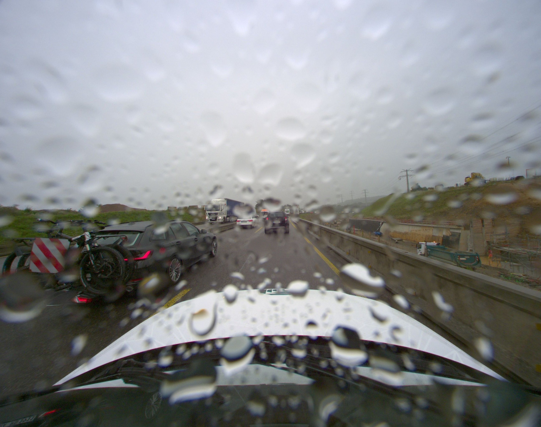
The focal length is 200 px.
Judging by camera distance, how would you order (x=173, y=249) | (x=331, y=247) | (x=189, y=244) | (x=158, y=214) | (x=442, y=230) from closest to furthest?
(x=173, y=249) < (x=189, y=244) < (x=331, y=247) < (x=158, y=214) < (x=442, y=230)

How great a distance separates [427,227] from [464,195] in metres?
14.6

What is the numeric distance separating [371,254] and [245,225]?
15833mm

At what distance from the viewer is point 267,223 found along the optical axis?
1419 cm

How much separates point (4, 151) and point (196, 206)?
60.8 m

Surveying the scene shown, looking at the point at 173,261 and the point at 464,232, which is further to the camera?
the point at 464,232

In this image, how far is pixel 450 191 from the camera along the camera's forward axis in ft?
213

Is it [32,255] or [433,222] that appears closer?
[32,255]

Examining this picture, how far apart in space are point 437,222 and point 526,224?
48.8ft

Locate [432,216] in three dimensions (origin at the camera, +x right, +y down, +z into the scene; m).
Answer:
(44.74, 1.24, 57.21)

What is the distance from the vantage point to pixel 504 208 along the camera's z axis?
4274 cm

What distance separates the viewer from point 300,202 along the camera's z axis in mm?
42822

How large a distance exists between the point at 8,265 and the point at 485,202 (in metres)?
67.2

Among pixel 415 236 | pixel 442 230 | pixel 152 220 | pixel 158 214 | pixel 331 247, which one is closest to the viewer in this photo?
pixel 152 220

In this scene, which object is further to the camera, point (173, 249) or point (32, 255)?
point (173, 249)

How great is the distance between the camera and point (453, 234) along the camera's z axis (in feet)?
144

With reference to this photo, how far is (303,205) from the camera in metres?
42.8

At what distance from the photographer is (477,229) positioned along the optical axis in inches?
1620

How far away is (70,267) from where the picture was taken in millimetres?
2920

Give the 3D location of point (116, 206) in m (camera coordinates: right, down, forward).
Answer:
(-35.19, -1.23, 45.07)

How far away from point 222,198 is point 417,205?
240 ft

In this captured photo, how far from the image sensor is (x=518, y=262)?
30423mm

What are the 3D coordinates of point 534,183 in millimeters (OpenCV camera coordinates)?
(58184, -6276, 45365)
